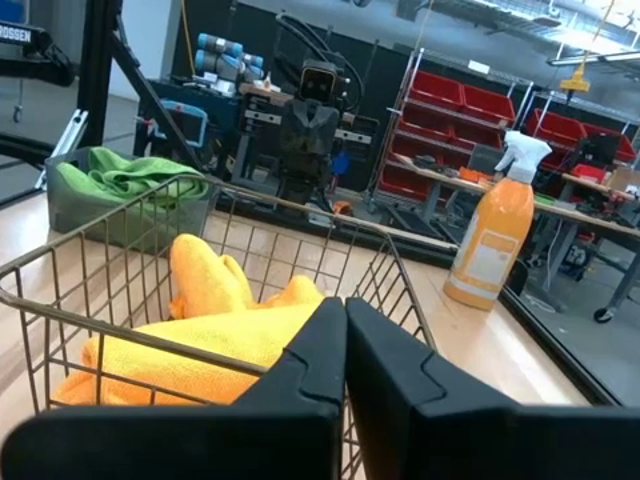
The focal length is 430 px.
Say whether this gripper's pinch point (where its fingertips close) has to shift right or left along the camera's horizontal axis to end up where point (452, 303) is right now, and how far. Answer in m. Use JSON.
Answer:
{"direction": "right", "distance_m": 0.186}

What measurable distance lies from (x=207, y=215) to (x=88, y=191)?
138 mm

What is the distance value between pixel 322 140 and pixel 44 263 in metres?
0.340

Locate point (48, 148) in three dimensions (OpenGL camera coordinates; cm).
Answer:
(-47.7, 16.1, -73.6)

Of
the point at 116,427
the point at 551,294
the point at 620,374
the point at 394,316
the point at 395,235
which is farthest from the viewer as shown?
the point at 551,294

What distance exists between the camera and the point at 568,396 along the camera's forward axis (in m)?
0.473

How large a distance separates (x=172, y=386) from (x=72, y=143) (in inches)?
22.95

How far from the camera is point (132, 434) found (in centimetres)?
3.4

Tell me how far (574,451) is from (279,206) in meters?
0.732

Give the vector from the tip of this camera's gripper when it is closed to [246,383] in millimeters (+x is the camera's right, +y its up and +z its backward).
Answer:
(-45, -55, -112)

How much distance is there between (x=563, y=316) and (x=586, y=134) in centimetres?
186.0

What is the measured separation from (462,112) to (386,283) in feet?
12.108

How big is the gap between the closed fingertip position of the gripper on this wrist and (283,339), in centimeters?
15.1

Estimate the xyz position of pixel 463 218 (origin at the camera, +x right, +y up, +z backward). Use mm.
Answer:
(1172, 181, -3586)

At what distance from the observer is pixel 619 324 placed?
3.093m

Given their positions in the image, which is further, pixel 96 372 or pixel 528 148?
pixel 528 148

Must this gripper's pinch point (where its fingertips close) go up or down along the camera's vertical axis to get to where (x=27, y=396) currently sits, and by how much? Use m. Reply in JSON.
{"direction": "down", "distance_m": 0.084}

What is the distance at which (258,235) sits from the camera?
67.6 cm

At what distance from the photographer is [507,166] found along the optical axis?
0.619 meters

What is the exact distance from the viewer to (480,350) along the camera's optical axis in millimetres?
525

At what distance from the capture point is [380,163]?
12.924 feet

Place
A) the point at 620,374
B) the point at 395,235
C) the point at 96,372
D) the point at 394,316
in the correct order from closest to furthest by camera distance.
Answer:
1. the point at 96,372
2. the point at 394,316
3. the point at 395,235
4. the point at 620,374

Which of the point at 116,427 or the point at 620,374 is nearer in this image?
the point at 116,427

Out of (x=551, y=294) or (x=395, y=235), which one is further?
(x=551, y=294)

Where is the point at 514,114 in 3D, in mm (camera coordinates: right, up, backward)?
(1757, 1145, -3972)

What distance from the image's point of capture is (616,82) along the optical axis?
431.6 centimetres

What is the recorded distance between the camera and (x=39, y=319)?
345 mm
